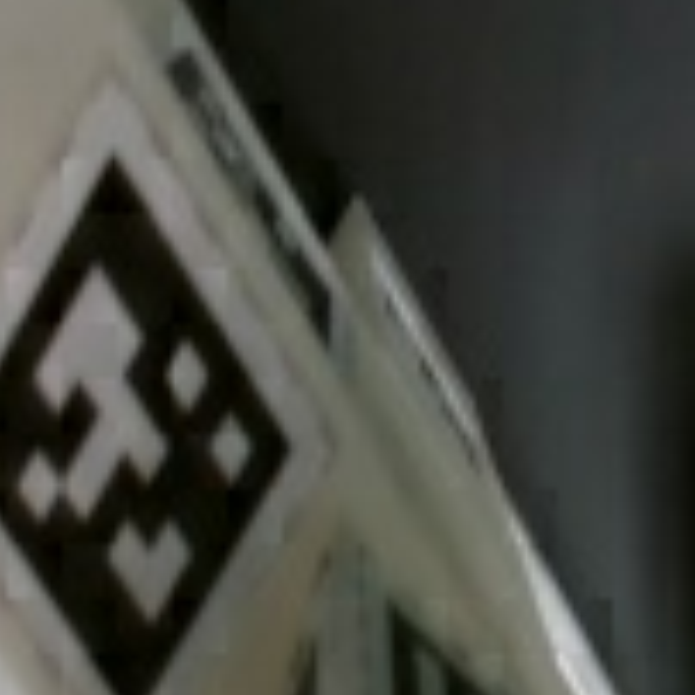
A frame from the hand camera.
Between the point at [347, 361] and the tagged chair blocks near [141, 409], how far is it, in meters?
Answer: 0.019 m
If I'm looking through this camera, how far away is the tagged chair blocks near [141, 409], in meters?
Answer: 0.093 m
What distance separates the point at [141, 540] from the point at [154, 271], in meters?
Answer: 0.013 m
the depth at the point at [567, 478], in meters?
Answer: 0.199 m
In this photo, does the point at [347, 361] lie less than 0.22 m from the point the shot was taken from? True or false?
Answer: true
